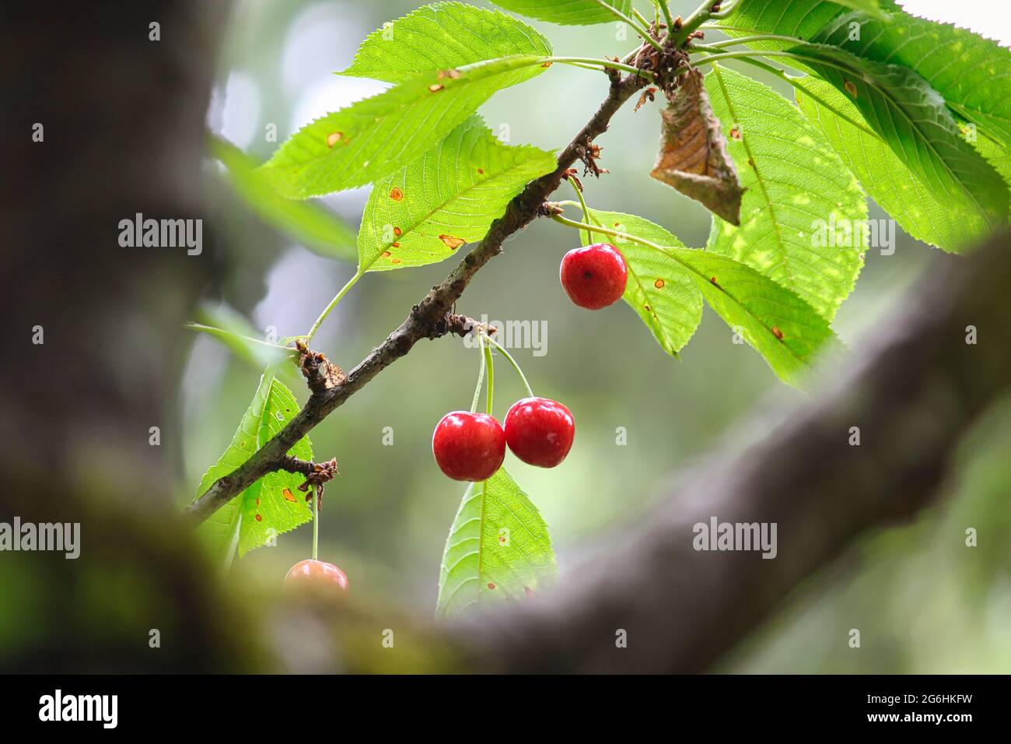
Q: Depth to the green leaf seen at (388,128), please.
A: around 0.30 meters
Q: open gripper how much for the dried brown leaf seen at (697,153)?
A: around 0.02 meters
Q: How much jaw opening does the red cherry seen at (468,445) require?
A: around 0.02 meters
Q: How far apart, point to point, are the cherry pair seen at (489,440) and the tree branch seen at (421,313)?
A: around 0.06 meters
Q: Longest side of the cherry pair seen at (489,440) — how long?
A: around 0.05 meters
